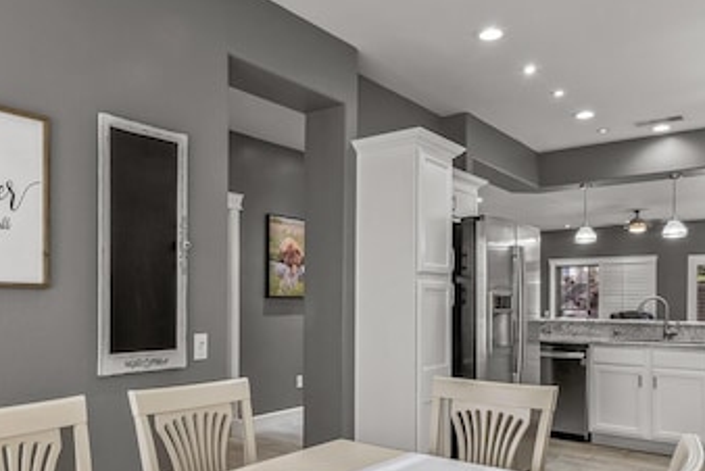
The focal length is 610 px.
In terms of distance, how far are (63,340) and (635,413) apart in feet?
14.6

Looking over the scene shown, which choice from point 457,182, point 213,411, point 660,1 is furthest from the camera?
point 457,182

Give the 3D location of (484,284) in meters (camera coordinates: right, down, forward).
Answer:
(0.99, 0.38, 4.64)

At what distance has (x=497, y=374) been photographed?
4.73m

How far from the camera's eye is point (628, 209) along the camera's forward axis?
31.2 feet

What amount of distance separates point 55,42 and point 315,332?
7.02 feet

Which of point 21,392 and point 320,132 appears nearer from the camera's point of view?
point 21,392

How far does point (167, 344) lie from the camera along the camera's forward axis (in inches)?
99.4

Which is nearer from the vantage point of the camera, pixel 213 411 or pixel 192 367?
pixel 213 411

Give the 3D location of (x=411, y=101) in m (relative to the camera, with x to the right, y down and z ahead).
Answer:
(0.44, -1.00, 4.74)

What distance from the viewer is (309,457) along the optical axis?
181 centimetres

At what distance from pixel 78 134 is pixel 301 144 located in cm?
373

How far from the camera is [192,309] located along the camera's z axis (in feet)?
8.75

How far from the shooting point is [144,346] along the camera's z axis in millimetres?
2438

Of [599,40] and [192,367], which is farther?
[599,40]

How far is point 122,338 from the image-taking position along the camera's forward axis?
2.36 metres

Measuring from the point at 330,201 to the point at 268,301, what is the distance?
7.28 feet

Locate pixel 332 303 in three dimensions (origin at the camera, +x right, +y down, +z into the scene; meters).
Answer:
(-0.13, 0.42, 3.69)

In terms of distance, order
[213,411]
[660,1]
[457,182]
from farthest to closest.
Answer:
[457,182], [660,1], [213,411]

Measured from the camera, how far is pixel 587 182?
6.11 metres

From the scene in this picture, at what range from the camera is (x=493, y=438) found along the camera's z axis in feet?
6.65

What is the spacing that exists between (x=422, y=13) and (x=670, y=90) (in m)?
2.22

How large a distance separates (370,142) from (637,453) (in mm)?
3353
